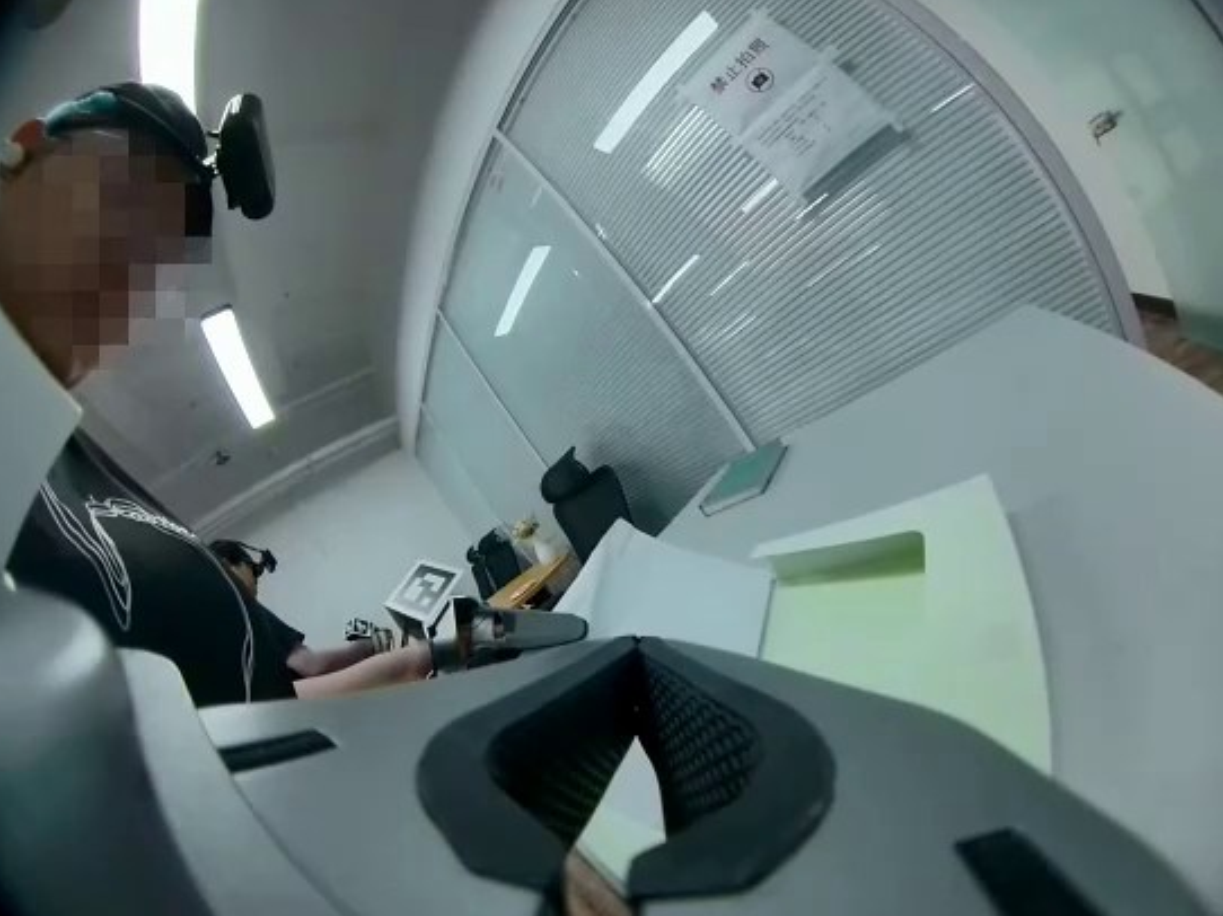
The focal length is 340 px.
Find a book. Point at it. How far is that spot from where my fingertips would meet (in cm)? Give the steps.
Where the fingertips would meet: pixel (624, 639), depth ≈ 10.7 cm
Book: pixel (748, 477), depth ≈ 80.4 cm
Ahead = object depth − fingertip depth = 80.4 − 10.7 = 69.7 cm
Right of the fingertips ≈ 25.3 cm
Down from the fingertips ≈ -5.6 cm
Straight-line distance = √(ahead² + right² + down²) = √(69.7² + 25.3² + (-5.6)²) = 74.4 cm
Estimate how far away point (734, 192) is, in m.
0.74
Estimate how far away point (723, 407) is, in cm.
108.2
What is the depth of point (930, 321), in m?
0.64
